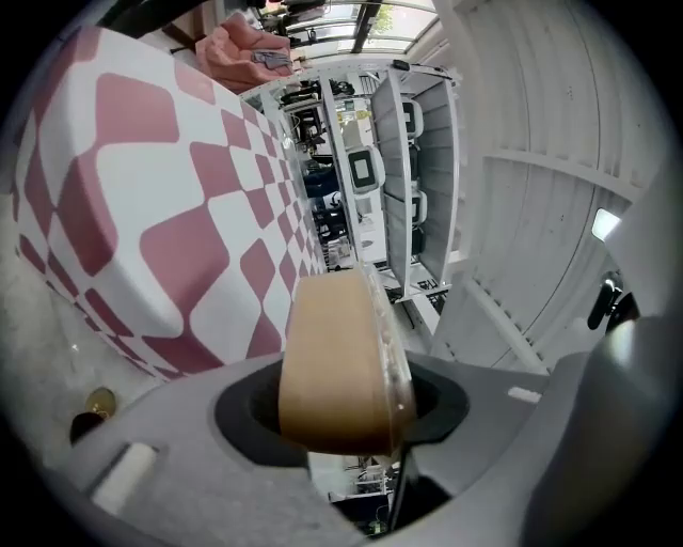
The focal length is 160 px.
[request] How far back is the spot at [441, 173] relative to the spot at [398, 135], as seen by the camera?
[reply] Close to 0.28 m.
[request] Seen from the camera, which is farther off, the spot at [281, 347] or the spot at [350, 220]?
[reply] The farther one is the spot at [350, 220].
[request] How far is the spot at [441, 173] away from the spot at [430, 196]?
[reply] They're about 0.31 m apart.
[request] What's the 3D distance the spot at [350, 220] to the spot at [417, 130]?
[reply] Straight line: 1.00 m.
